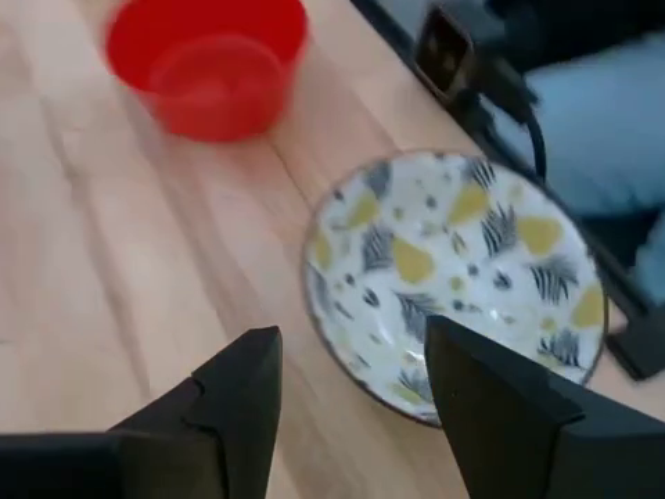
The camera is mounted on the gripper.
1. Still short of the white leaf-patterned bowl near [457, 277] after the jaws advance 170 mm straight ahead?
no
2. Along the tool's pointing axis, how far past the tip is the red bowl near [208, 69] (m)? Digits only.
0.232
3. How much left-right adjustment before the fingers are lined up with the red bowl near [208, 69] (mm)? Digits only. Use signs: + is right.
-79
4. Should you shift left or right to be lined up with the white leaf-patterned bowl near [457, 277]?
right
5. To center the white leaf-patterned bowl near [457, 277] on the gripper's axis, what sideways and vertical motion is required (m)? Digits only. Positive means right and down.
(0.064, 0.033)
